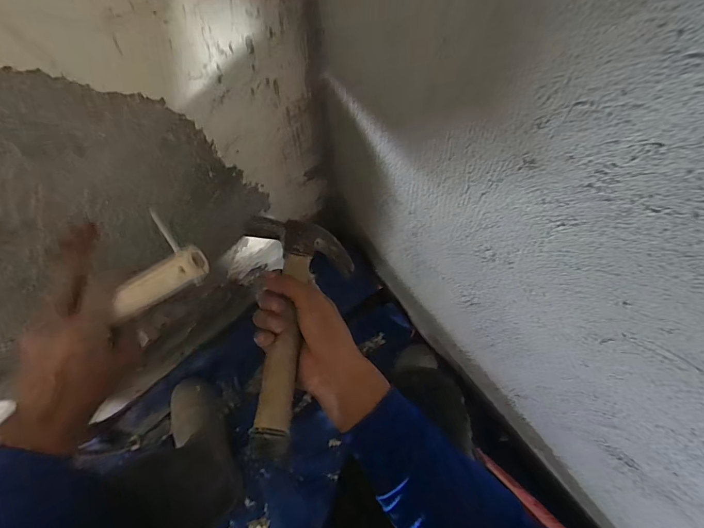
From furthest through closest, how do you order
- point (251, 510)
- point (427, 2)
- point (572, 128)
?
1. point (251, 510)
2. point (427, 2)
3. point (572, 128)

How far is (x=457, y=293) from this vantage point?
0.561m

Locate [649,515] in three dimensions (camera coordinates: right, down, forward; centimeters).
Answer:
(37.4, 31.7, 49.5)

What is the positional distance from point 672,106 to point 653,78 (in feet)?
0.054

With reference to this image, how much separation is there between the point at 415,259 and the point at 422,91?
0.314 metres

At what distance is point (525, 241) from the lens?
35.5cm

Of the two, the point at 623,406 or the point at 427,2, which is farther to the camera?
the point at 623,406

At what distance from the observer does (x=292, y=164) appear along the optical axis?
57.8 centimetres

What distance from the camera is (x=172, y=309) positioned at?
682 millimetres

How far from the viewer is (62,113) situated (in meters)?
0.317

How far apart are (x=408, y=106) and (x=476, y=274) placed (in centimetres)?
21.3

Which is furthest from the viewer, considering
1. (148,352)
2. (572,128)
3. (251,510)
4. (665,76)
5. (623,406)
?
(251,510)

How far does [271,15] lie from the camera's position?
1.206 feet

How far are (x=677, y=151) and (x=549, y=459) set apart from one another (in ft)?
2.149

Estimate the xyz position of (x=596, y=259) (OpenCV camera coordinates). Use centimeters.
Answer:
(18.3, -0.3, 29.5)

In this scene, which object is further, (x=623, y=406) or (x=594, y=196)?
(x=623, y=406)

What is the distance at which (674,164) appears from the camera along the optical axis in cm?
20.7

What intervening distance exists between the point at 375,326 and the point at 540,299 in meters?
0.556

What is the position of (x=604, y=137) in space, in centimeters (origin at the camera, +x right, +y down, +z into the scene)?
(14.7, -7.4, 23.0)

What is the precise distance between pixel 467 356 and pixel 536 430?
6.19 inches

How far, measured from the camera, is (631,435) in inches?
16.14

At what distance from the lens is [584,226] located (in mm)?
285

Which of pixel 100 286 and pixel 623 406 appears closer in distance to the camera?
pixel 100 286
